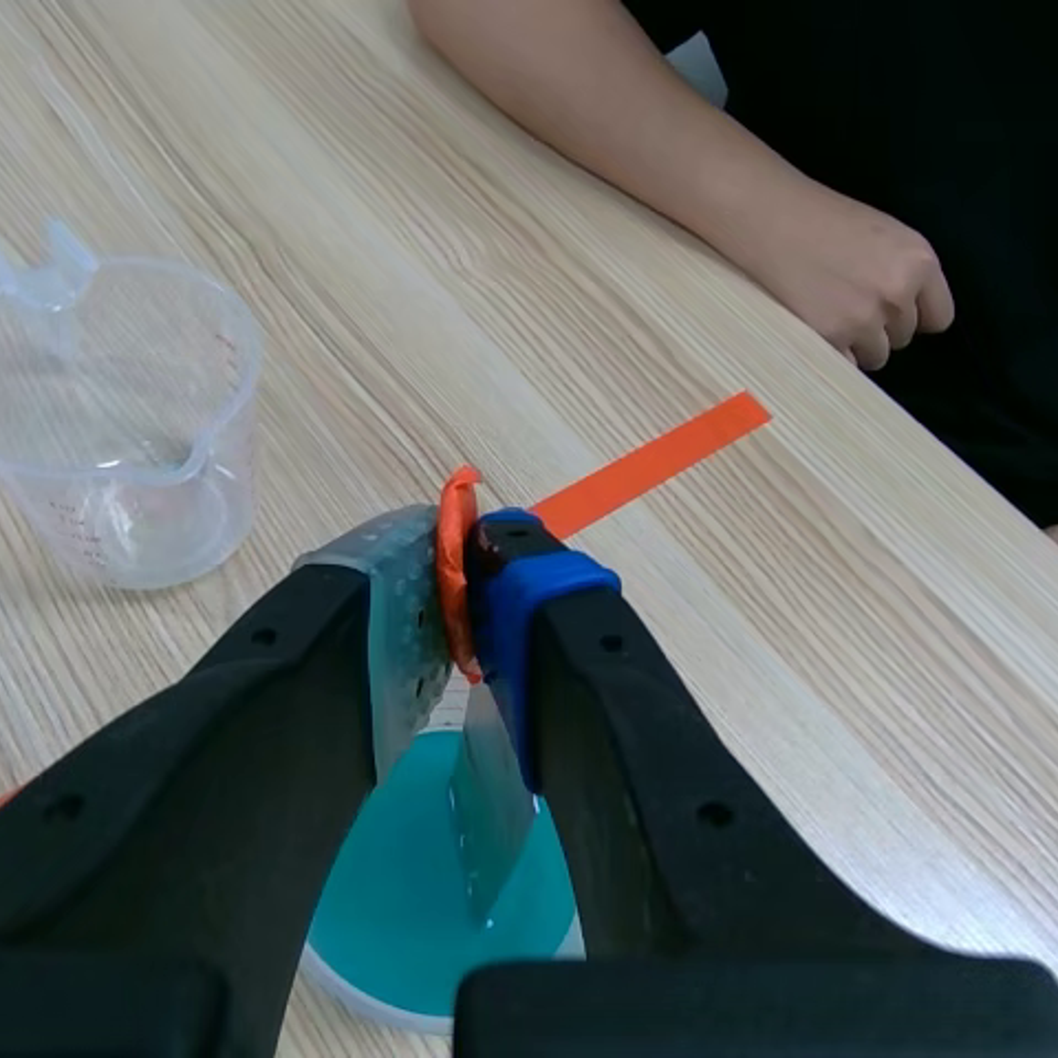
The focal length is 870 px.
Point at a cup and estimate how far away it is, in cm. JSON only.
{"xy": [117, 422], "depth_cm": 34.7}
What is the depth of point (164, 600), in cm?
31.6
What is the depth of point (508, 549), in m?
0.111
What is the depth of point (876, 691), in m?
0.342
